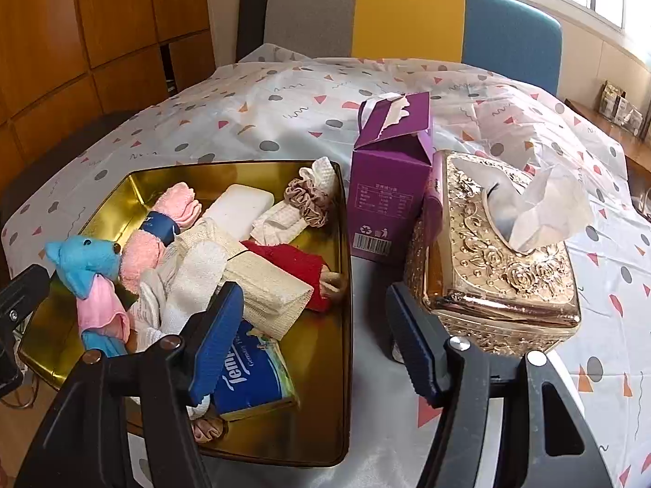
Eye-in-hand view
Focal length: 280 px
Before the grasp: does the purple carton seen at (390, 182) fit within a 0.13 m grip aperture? Yep
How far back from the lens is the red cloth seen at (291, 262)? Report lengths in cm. Roughly 22.1 cm from the viewpoint.
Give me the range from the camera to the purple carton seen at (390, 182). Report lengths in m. 0.208 m from the camera.
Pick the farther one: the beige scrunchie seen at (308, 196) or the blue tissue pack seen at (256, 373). My answer is the beige scrunchie.
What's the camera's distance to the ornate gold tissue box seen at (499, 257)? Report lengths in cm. I'd say 14.0 cm.
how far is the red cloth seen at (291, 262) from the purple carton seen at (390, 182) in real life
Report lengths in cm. Somewhere around 9.8 cm.
